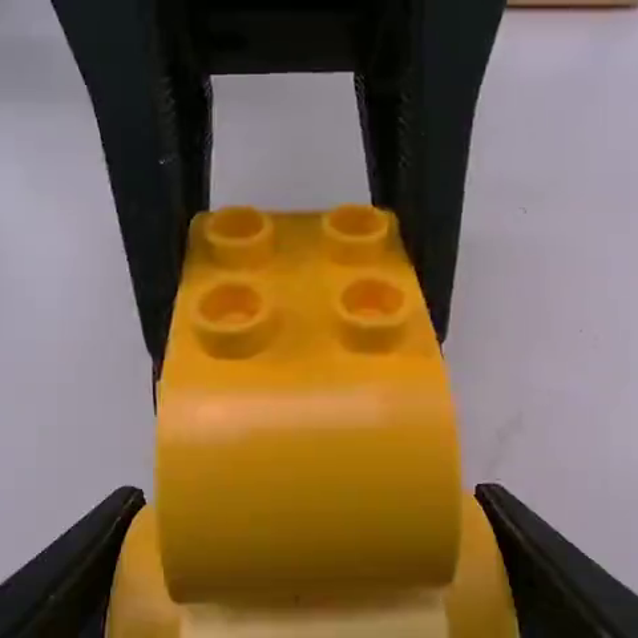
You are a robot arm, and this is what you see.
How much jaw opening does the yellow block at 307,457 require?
around 3.1 centimeters
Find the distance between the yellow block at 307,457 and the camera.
around 5.3 centimeters
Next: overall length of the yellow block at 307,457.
around 5.2 centimeters
